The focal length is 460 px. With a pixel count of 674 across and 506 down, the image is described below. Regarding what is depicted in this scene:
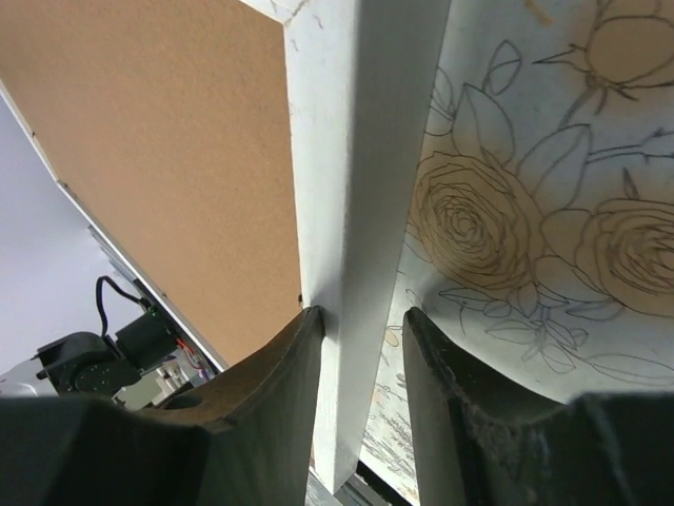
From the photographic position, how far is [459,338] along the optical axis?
0.142 metres

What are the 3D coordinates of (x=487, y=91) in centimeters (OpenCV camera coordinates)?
(2.9, -3.2, 8.8)

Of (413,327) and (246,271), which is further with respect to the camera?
(246,271)

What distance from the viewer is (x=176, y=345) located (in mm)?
602

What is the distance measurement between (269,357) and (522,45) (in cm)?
7.8

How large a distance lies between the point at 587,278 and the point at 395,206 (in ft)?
0.163

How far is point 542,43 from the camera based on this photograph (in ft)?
0.246

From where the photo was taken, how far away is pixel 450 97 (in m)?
0.095

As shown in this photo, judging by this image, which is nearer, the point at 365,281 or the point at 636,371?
the point at 636,371

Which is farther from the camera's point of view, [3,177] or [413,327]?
[3,177]

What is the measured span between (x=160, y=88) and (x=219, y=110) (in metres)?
0.048

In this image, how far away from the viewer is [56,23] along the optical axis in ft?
0.836

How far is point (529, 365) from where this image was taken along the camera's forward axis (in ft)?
0.405

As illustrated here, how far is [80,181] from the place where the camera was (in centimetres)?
42.8

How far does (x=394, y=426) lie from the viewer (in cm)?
22.9

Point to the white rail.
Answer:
[357,159]

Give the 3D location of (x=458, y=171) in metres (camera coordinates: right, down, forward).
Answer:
(0.028, -0.019, 0.105)

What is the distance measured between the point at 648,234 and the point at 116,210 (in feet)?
1.281
